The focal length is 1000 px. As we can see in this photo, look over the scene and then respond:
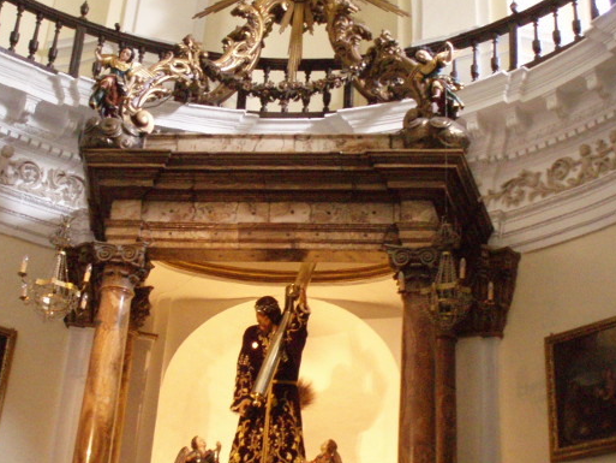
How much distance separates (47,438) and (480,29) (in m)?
5.44

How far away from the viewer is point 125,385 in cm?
869

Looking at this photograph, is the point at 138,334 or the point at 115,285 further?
the point at 138,334

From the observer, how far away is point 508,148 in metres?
8.83

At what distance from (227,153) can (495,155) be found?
2551 mm

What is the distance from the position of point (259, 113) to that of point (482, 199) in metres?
2.47

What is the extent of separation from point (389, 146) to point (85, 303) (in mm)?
2881

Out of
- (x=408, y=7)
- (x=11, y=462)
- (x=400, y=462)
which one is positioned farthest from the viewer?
(x=408, y=7)

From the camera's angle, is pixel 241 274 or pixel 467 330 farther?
pixel 241 274

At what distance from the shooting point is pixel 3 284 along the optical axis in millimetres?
8693

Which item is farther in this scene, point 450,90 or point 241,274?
point 241,274

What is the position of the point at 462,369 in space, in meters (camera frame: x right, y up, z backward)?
(1.28, -1.14, -8.26)

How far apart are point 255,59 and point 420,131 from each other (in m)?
1.90

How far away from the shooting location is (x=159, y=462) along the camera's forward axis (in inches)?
387

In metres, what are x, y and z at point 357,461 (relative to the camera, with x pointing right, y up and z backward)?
(0.50, -2.31, -10.02)

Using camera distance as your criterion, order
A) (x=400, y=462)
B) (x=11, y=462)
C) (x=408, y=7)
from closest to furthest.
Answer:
1. (x=400, y=462)
2. (x=11, y=462)
3. (x=408, y=7)

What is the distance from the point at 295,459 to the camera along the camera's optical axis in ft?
27.0

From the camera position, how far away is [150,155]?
25.3ft

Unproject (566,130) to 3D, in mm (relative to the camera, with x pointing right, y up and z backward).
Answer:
(2180, 851, -8475)

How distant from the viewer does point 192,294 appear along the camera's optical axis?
10.3 metres

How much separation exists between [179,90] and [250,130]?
3.76ft

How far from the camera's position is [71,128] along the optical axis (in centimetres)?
923

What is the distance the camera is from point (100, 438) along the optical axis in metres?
7.19
